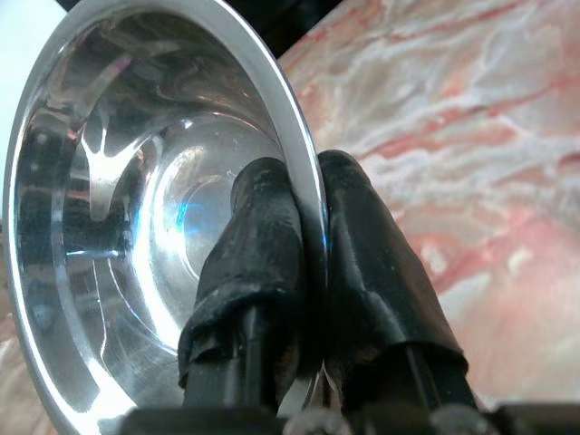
Prompt: What distance is the surface at 444,265 from the camera at?
Response: It's about 9.1 inches away.

Prompt: Find the distance between the surface at 506,268 and the camera.
Response: That's 8.2 inches.

Prompt: Which one is farther, camera-wise: the surface at 124,265 or the surface at 436,241?
Response: The surface at 436,241.

Prompt: am i right that the surface at 522,393 is further from camera than the surface at 144,134
Response: Yes.

Prompt: How far is the surface at 165,282 from me, looking through this camera?
Response: About 5.7 inches.

Prompt: For the log: distance between the surface at 436,241 and the surface at 506,268?
Response: About 1.8 inches, straight-line.

